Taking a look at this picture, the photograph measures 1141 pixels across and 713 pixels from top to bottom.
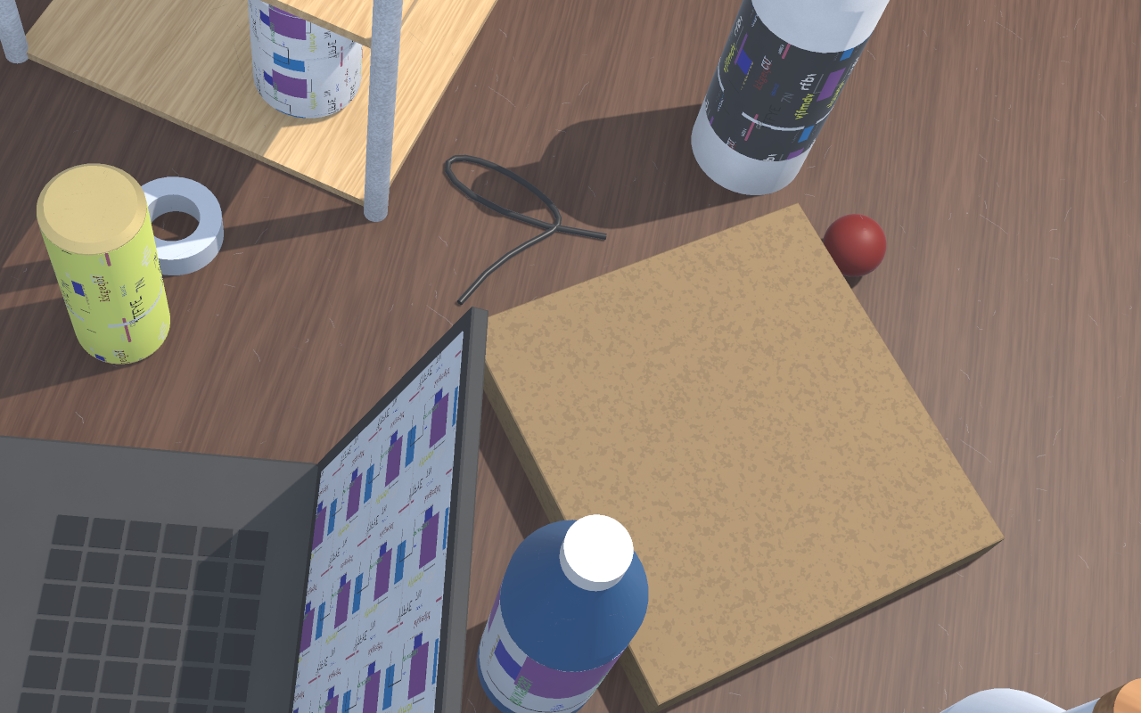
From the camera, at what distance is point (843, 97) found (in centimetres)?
99.6

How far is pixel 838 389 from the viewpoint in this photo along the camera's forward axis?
2.825ft

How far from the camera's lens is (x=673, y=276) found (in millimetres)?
878

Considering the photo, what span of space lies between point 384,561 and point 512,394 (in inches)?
7.28

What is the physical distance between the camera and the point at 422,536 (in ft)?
2.059

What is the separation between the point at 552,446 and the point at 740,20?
0.271 meters

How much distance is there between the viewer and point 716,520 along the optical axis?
2.668 ft

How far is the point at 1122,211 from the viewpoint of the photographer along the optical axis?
3.247 feet

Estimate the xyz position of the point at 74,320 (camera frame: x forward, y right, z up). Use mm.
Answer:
(797, -271, 20)

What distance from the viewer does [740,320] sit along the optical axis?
0.872m

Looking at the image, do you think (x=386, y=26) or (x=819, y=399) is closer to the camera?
(x=386, y=26)

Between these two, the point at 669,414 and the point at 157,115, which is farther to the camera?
the point at 157,115

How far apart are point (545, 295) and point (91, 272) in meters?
0.278

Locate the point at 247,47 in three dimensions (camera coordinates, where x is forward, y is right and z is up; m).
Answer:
(0.933, -0.207, 0.198)

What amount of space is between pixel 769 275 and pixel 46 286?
42.8 centimetres

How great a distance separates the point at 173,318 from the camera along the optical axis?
0.850m

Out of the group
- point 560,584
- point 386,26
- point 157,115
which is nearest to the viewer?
point 560,584

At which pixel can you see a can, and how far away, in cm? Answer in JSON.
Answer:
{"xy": [105, 261], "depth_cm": 72.6}
